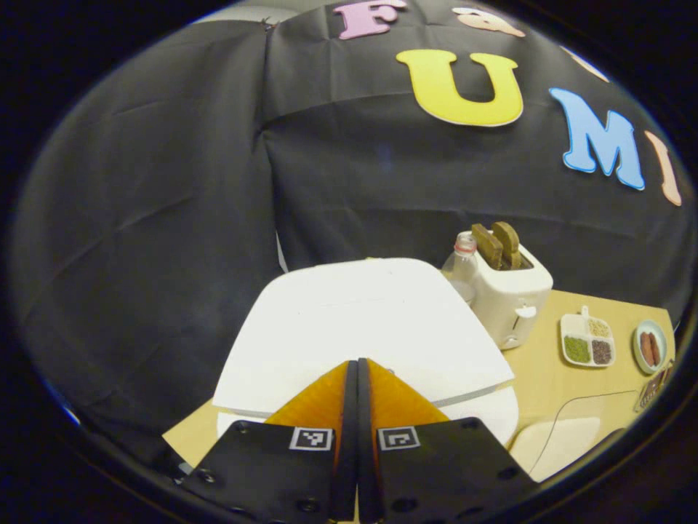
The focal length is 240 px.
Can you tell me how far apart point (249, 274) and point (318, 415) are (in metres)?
0.807

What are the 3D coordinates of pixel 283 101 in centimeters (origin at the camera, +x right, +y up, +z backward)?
(-23.7, 64.3, -61.1)

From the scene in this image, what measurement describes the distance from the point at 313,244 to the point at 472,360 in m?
0.778

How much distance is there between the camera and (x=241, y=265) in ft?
2.545

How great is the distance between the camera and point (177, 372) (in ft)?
1.926

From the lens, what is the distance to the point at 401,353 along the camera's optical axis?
0.609 feet

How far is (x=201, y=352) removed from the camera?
67.0 centimetres

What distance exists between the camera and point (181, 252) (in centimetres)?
58.5

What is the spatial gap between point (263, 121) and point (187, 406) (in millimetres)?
1319

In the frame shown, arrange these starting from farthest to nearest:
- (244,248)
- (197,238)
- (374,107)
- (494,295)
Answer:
(244,248) > (197,238) > (374,107) > (494,295)

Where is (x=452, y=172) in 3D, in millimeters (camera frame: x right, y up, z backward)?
(286, 285, -557)

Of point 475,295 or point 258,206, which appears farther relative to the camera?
point 258,206

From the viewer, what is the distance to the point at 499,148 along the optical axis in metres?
0.456

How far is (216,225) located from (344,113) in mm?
572

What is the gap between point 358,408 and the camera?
0.089 m

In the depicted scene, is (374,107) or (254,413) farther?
(374,107)

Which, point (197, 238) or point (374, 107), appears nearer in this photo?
point (374, 107)

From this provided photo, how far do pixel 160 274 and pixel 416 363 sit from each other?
730mm

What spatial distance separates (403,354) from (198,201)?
729 millimetres

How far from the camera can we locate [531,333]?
37.3 centimetres

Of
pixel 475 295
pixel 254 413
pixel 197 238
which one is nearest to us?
pixel 254 413

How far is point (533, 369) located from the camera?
29.3cm

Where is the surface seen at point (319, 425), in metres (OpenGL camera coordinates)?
(-0.013, -0.080, -0.077)
